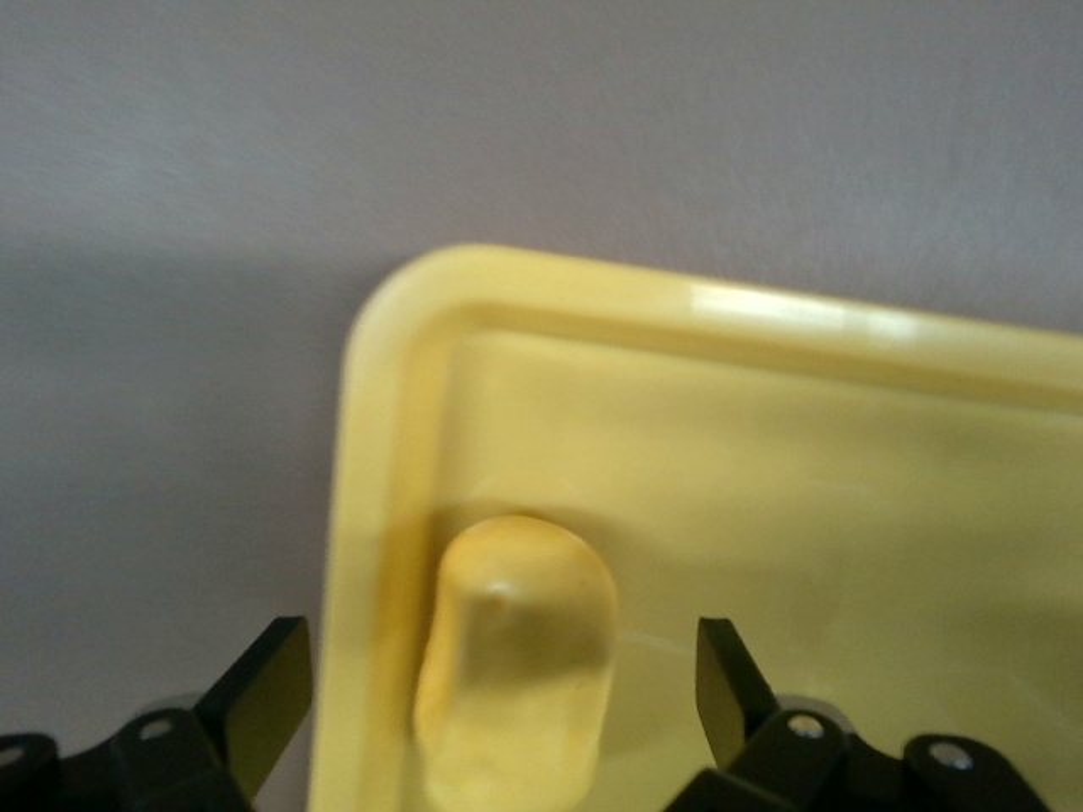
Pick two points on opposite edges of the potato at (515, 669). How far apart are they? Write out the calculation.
Physical span ≈ 5.9 cm
Edges: (425, 652), (609, 688)
Span in the image = sqrt((609 - 425)^2 + (688 - 652)^2) = 187 px
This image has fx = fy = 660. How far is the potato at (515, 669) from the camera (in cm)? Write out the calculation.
Depth = focal length * physical span / span in the image = 660 * 5.9 / 187 = 20.8 cm
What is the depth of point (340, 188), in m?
0.192
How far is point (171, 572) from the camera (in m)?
0.216
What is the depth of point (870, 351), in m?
0.189
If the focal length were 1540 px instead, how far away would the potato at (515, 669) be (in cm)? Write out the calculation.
Depth = focal length * physical span / span in the image = 1540 * 5.9 / 187 = 48.6 cm
